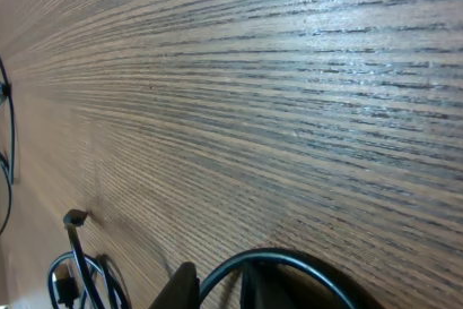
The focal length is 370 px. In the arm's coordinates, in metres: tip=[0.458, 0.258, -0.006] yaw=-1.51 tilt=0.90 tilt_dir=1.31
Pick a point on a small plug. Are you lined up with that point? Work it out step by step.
Small plug: pixel (75, 217)
Where the gripper would land if it went straight down: (243, 272)
Error right in the picture ~ -0.135 m
Error up in the picture ~ -0.026 m (measured parallel to the ground, though from here the point appears above the landing spot)
Picture right, in the arm's axes = (cos(yaw), sin(yaw)) = (cos(-1.51), sin(-1.51)) = (0.061, -0.998)
Picture up, in the arm's axes = (-sin(yaw), cos(yaw)) = (0.998, 0.061)
Move = error right * picture right + error up * picture up = -0.135 * (0.061, -0.998) + (-0.026) * (0.998, 0.061) = (-0.034, 0.133) m
Target = tip + move = (0.458, 0.258) + (-0.034, 0.133) = (0.424, 0.391) m
Length of the move = sqrt((-0.034)**2 + 0.133**2) = 0.137 m
Lined up (within 0.02 m)? 0.137 >= 0.02, so no
